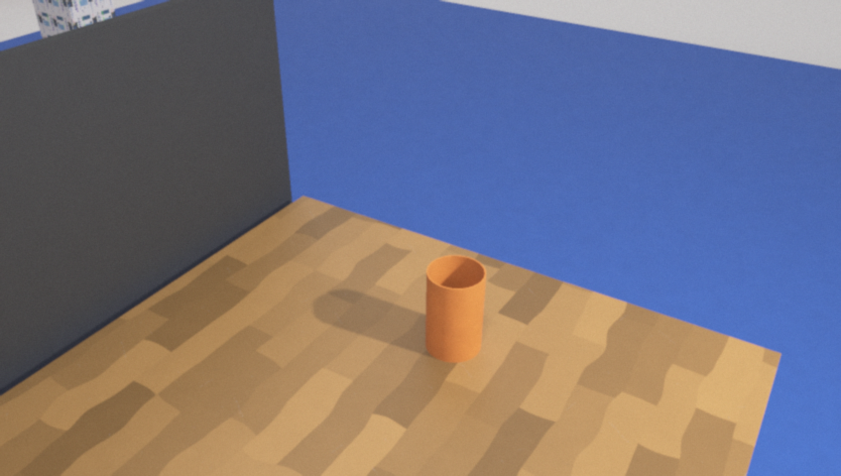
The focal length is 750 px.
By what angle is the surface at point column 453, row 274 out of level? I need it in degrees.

90

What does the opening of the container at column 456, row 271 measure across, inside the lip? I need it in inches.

3.1

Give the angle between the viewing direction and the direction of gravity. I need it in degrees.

57

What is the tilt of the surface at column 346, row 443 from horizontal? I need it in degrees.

0

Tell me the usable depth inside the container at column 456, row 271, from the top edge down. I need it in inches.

5.0

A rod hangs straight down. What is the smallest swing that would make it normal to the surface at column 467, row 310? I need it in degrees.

90

